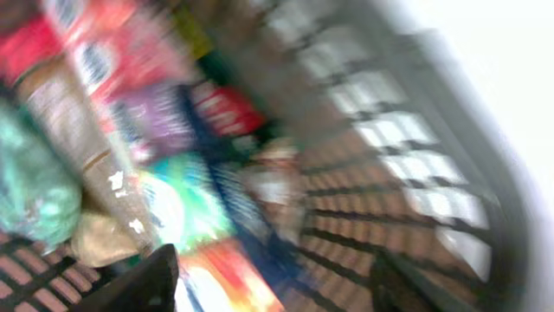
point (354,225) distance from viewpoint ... 30.5 cm
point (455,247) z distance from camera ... 21.5 cm
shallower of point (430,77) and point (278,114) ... point (430,77)
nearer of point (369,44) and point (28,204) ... point (369,44)
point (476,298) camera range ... 19.1 cm
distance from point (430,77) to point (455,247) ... 13.2 cm
